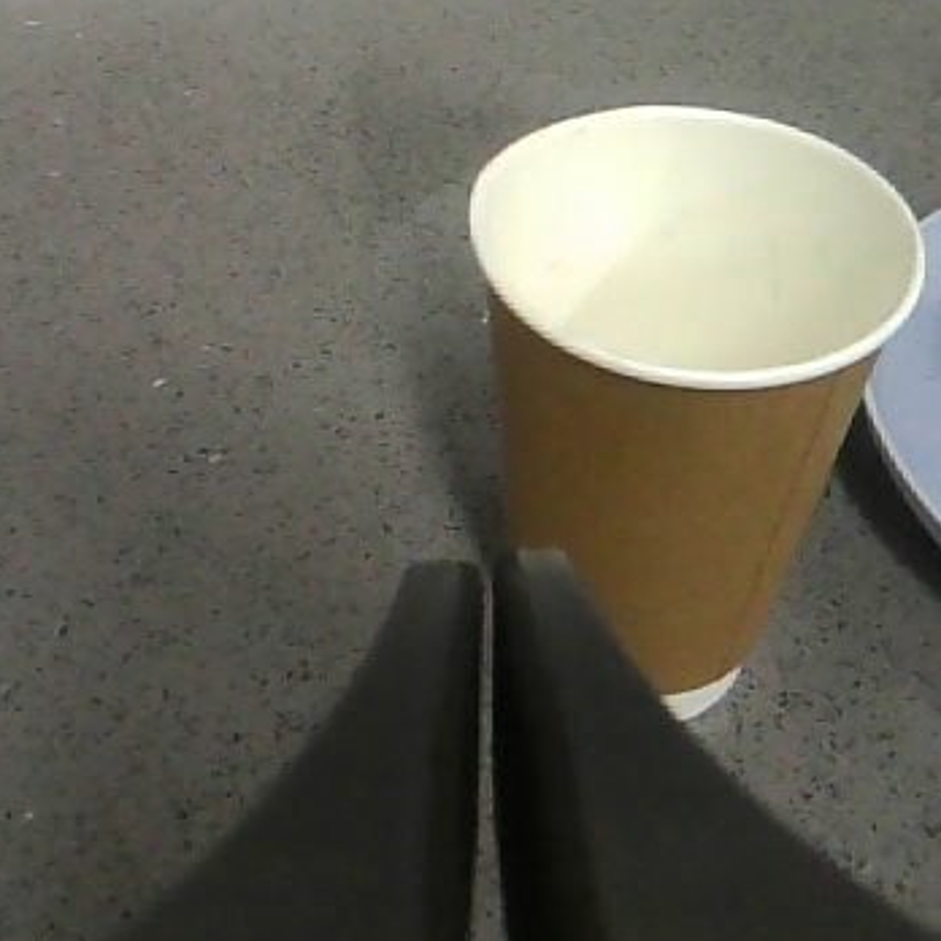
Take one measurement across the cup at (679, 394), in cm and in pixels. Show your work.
Actual span ≈ 7.6 cm
Edge pixels: (486, 304), (832, 466)
Span in pixels = √((832 − 486)² + (466 − 304)²) = 382 px
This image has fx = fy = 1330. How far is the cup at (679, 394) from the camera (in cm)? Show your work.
Depth = focal length × actual span ÷ span in pixels = 1330 × 7.6 ÷ 382 = 26.5 cm
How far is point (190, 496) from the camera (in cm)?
36.9
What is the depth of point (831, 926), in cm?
6.5
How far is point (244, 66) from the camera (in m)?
0.537
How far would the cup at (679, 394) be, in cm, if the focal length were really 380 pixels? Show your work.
Depth = focal length × actual span ÷ span in pixels = 380 × 7.6 ÷ 382 = 7.6 cm
